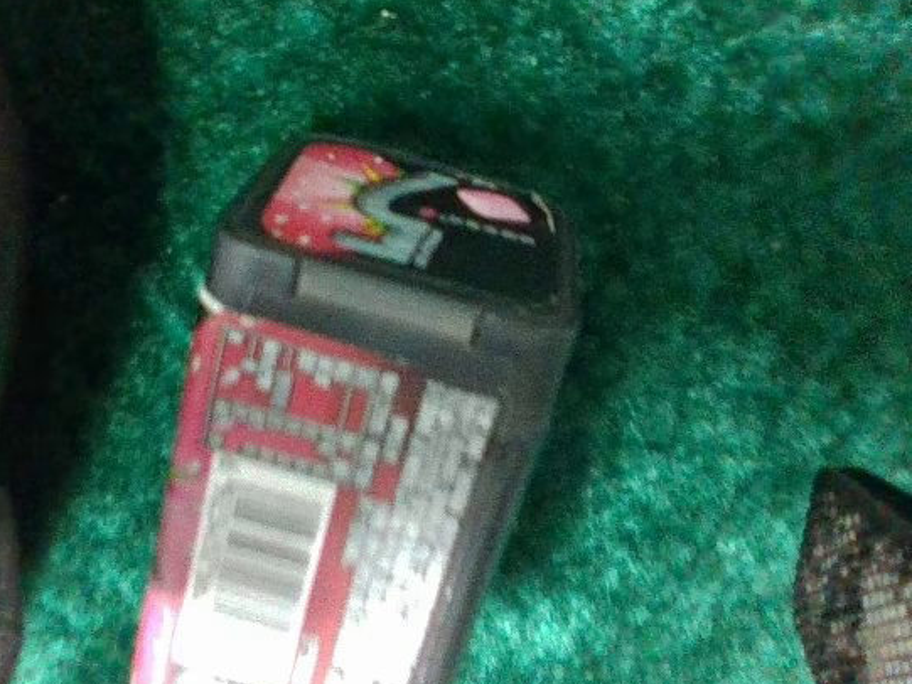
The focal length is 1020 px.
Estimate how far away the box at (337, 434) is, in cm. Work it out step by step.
Real size ~ 4.0 cm
Edge pixels: (182, 406), (530, 470)
Apparent size = sqrt((530 - 182)**2 + (470 - 406)**2) = 354 px
Distance = focal length * real size / apparent size = 1020 * 4.0 / 354 = 11.5 cm
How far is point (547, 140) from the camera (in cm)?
14.5
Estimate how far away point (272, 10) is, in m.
0.14
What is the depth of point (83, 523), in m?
0.18
